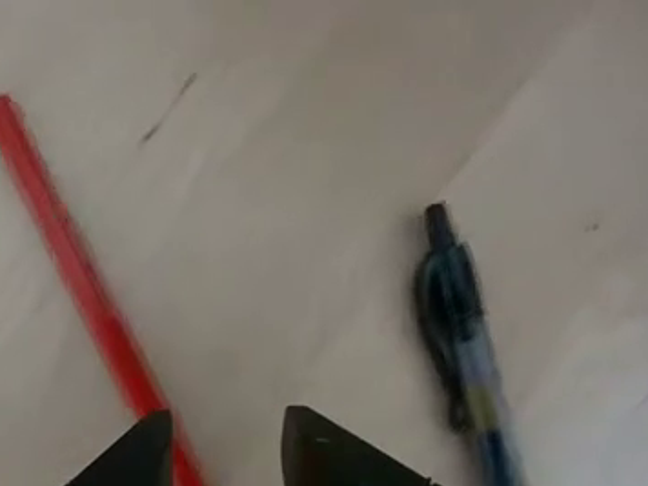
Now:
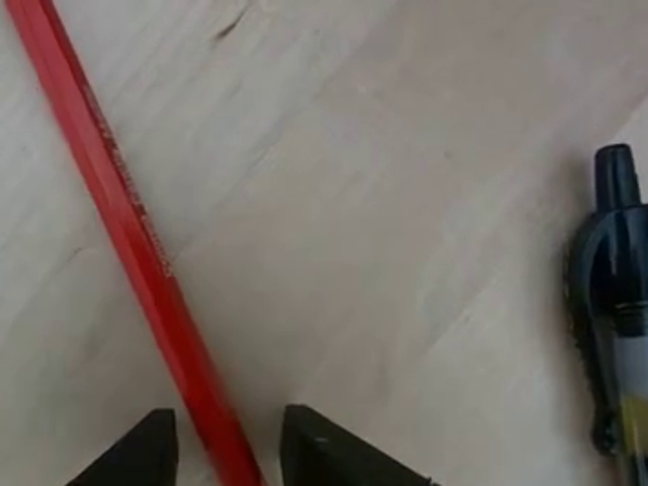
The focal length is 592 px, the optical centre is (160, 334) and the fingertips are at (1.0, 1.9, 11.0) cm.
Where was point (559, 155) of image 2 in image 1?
[399, 212]
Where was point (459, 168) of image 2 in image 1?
[329, 224]
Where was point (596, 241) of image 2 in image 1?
[430, 272]
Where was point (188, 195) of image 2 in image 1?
[123, 257]
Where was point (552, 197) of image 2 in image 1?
[397, 241]
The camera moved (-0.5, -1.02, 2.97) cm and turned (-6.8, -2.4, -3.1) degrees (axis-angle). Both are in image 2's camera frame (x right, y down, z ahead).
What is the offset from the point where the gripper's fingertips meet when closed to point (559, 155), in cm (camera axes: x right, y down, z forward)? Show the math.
Same point in image 1: (399, 212)
Lens distortion: small
With the camera's turn undone = (399, 212) rotated by (6.8, 2.4, 3.1) degrees = (445, 148)
Parallax in x = 445 − 559 = -114 px
Pixels from centre = 445 − 160 = 285 px
Depth = (focal length × move right − pixels from centre × move ahead) ÷ parallax = (592 × (-0.5) − 285 × 2.97) ÷ (-114) = (-296 − 846.45) ÷ (-114) = -1142.45 ÷ (-114) = 10.0 cm
Right of the camera = (x − centre x) × depth ÷ focal length = (559 − 160) × 10.0 ÷ 592 = 6.7 cm
Down from the camera = (y − centre y) × depth ÷ focal length = (155 − 334) × 10.0 ÷ 592 = -3.0 cm
Offset = (right, down, depth) − fingertips = (6.7, -3.0, 10.0) − (1.0, 1.9, 11.0) = (5.7, -4.9, -1.0) cm
Would the fingertips close on that exact spot? no
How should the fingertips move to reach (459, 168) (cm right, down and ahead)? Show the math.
Same point in image 1: (329, 224)
Lens distortion: small
With the camera's turn undone = (329, 224) rotated by (6.8, 2.4, 3.1) degrees = (369, 158)
Parallax in x = 369 − 459 = -90 px
Pixels from centre = 369 − 160 = 209 px
Depth = (focal length × move right − pixels from centre × move ahead) ÷ parallax = (592 × (-0.5) − 209 × 2.97) ÷ (-90) = (-296 − 620.73) ÷ (-90) = -916.73 ÷ (-90) = 10.2 cm
Right of the camera = (x − centre x) × depth ÷ focal length = (459 − 160) × 10.2 ÷ 592 = 5.2 cm
Down from the camera = (y − centre y) × depth ÷ focal length = (168 − 334) × 10.2 ÷ 592 = -2.9 cm
Offset = (right, down, depth) − fingertips = (5.2, -2.9, 10.2) − (1.0, 1.9, 11.0) = (4.2, -4.8, -0.8) cm
Would the fingertips close on that exact spot? no
